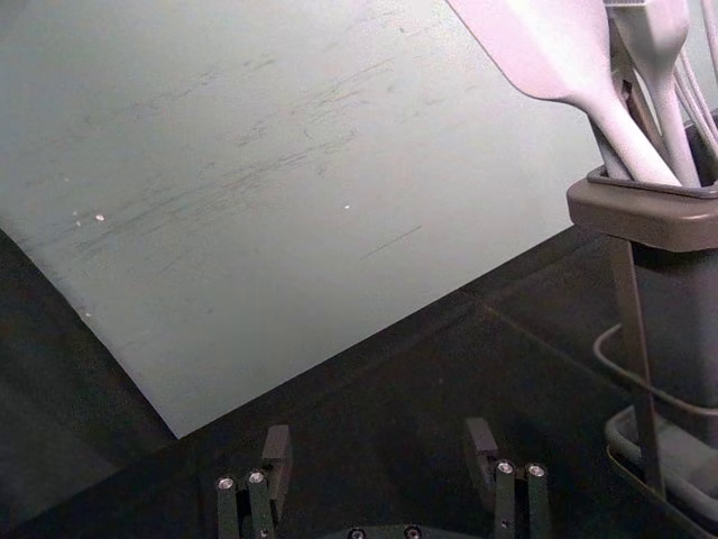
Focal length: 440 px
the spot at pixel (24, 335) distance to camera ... 54.4 centimeters
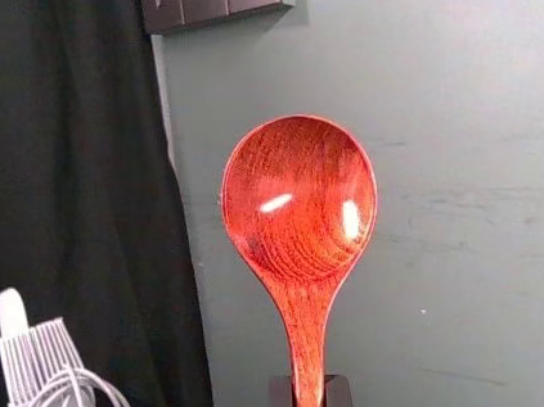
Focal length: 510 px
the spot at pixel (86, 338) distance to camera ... 87.3 centimeters
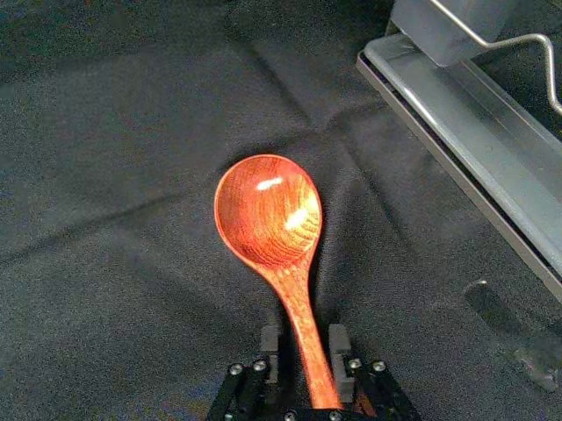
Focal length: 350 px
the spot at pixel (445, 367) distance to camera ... 17.7 centimeters
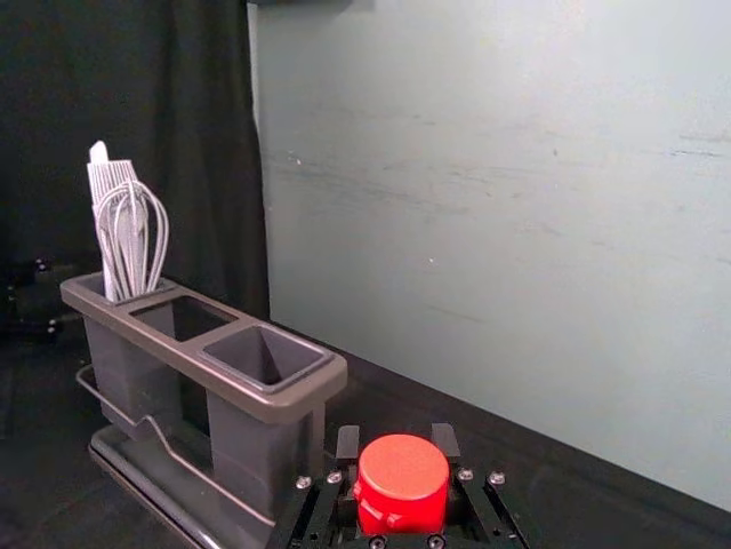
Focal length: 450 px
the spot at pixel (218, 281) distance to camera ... 105.0 centimeters
